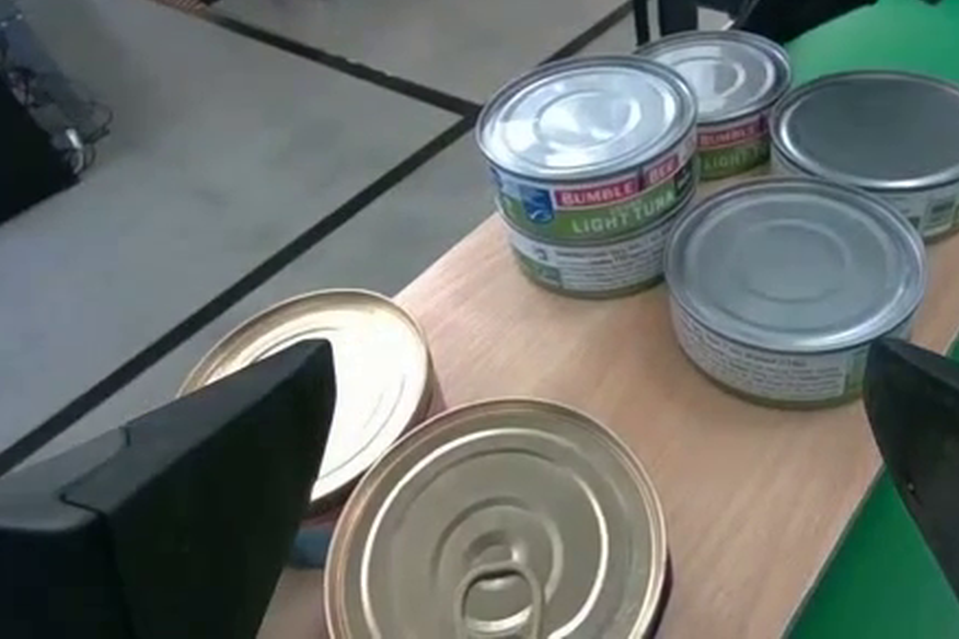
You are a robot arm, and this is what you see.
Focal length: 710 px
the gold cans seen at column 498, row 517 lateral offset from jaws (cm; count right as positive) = -2
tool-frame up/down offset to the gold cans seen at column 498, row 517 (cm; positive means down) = 7
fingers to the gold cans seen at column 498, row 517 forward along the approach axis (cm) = 5
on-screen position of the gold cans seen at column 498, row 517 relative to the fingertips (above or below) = below
